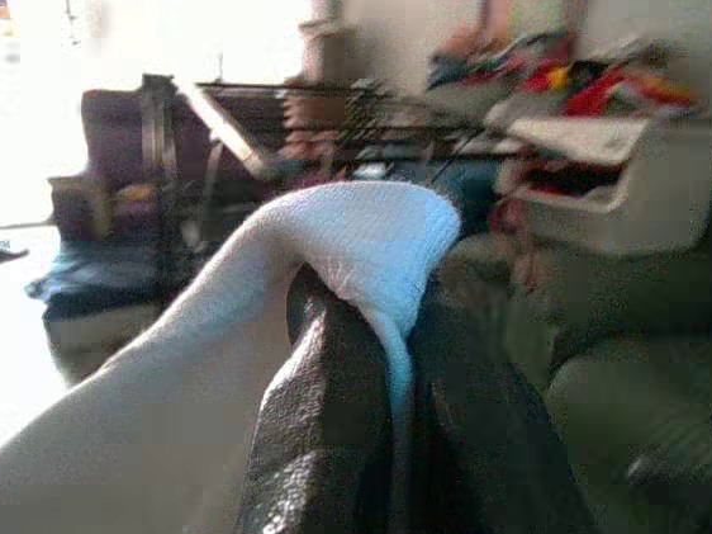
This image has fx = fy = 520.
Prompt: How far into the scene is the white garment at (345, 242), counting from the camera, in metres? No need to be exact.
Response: Approximately 0.08 m.

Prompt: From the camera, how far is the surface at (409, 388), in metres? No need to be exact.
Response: It's about 0.07 m away.

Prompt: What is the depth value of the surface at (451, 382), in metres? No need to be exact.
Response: About 0.06 m.

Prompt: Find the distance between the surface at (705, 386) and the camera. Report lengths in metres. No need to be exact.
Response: 0.99 m.

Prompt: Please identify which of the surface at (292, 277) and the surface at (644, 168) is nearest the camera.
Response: That's the surface at (292, 277).

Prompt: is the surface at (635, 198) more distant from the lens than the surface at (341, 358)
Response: yes

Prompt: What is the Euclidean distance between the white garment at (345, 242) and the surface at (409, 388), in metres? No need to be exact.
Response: Looks like 0.02 m.

